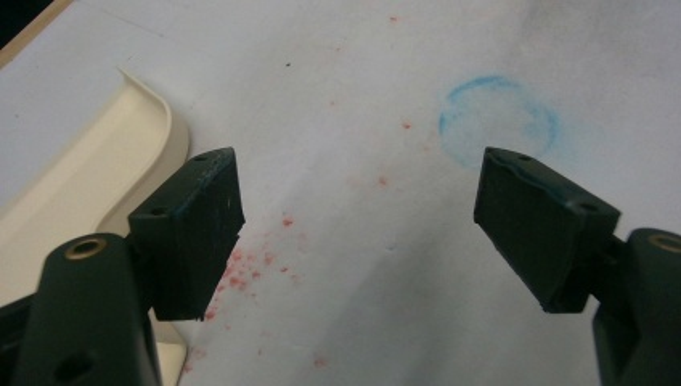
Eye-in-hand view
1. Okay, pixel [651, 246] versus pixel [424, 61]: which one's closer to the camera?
Pixel [651, 246]
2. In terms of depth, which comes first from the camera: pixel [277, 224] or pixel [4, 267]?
Pixel [277, 224]
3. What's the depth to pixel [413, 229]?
Roughly 138 millimeters
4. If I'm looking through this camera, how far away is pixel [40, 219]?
Roughly 204 millimeters
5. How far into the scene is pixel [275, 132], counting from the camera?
Roughly 180 millimeters
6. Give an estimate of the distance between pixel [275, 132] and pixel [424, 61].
Roughly 83 millimeters
